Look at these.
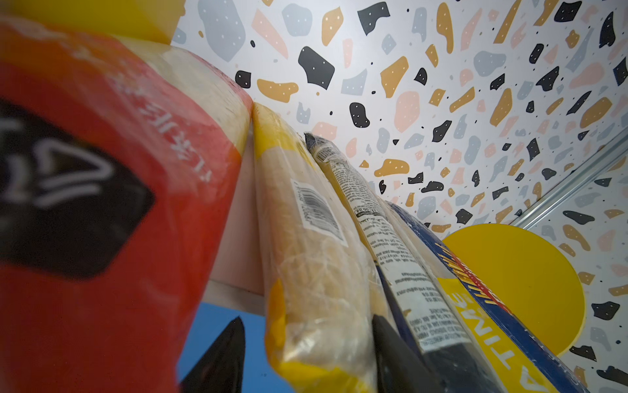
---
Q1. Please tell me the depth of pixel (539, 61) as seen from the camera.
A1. It's about 39.2 cm away.

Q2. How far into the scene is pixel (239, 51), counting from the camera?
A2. Roughly 28.9 cm from the viewpoint.

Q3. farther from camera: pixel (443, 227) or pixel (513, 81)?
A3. That's pixel (443, 227).

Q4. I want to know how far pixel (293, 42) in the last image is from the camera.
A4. Its depth is about 29.8 cm.

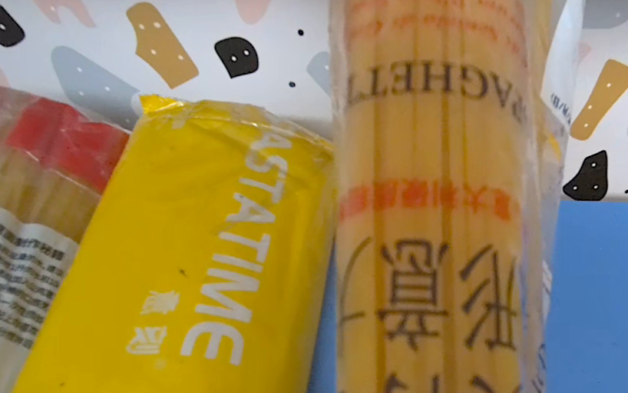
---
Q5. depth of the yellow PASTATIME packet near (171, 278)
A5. Looks like 17.2 cm.

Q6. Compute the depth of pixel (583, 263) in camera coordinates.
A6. It's about 19.7 cm away.

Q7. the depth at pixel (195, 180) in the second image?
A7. Somewhere near 20.9 cm.

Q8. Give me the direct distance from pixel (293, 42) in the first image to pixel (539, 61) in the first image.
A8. About 44.1 cm.

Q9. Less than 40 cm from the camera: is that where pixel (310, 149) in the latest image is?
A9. yes

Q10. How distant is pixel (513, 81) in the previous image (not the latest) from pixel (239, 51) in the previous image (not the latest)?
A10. It's about 47.6 cm.

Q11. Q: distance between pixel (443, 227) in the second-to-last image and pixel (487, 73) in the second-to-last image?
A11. 32.3 cm or so.

